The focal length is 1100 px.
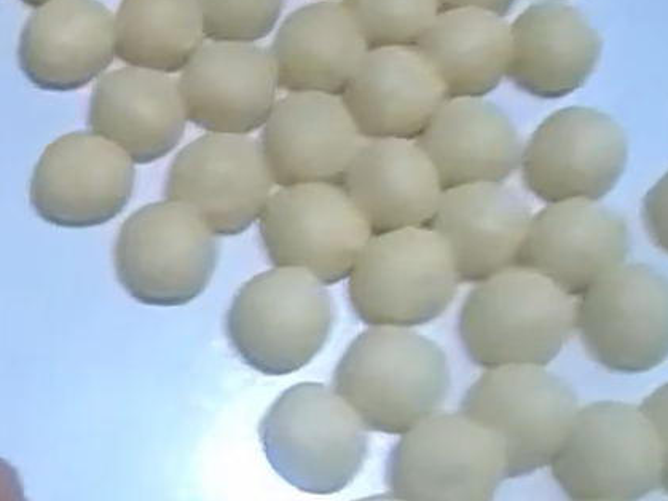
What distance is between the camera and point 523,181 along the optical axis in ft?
1.944

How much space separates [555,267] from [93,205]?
233 mm

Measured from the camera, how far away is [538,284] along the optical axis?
55.1 cm

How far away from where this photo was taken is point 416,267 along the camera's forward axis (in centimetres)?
56.2

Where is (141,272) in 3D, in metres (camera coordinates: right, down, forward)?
(-0.095, 0.011, 0.538)

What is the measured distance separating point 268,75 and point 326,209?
94mm

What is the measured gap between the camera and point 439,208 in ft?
1.899

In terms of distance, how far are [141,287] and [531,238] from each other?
0.636 feet

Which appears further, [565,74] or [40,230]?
[565,74]

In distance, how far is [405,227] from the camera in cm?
56.5

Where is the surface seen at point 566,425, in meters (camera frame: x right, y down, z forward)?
(0.107, 0.082, 0.548)

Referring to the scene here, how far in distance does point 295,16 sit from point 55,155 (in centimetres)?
15.6

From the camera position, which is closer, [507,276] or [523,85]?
[507,276]

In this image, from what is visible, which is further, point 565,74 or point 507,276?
point 565,74

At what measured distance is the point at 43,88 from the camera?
1.911 ft

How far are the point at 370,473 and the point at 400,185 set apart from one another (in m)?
0.144

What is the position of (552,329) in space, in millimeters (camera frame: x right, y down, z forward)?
(102, 37, 553)

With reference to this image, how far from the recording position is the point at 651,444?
54.0 cm

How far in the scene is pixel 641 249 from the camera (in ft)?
1.911

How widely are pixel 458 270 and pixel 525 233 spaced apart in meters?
0.038

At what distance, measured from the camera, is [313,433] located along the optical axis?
521mm
